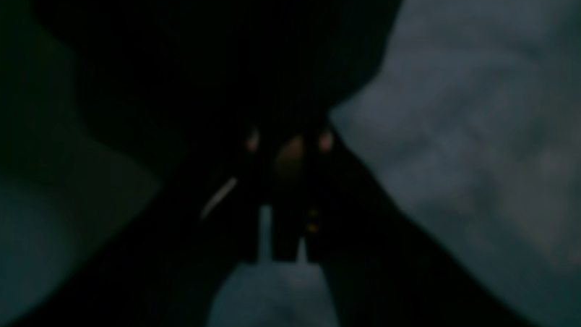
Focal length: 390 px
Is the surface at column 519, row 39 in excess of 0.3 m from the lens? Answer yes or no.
No.

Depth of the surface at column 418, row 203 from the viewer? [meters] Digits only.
0.192

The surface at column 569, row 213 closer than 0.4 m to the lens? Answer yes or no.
Yes.

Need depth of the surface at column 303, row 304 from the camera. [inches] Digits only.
7.5

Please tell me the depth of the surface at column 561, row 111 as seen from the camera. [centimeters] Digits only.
19.9

